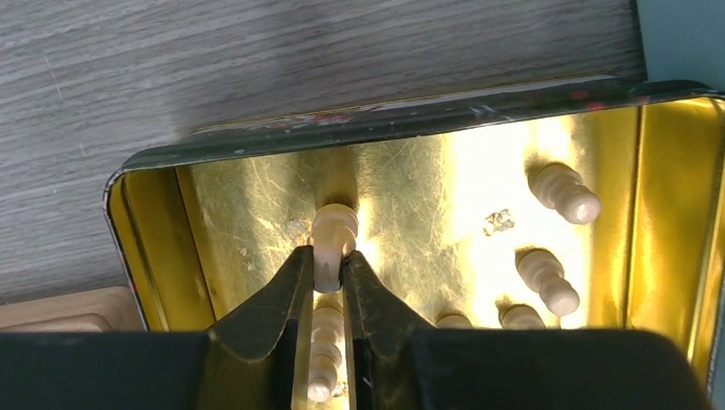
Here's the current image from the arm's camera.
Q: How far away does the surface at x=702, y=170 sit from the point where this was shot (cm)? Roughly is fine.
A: About 13 centimeters from the camera.
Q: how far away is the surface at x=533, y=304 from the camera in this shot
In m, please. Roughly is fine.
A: Approximately 0.19 meters.
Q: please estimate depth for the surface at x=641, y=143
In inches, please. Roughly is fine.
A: I'd estimate 7 inches.
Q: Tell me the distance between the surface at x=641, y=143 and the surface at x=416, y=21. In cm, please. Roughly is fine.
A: approx 9 centimeters
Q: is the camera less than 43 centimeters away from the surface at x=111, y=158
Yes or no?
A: yes
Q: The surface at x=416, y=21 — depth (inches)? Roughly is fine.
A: 6 inches or so.
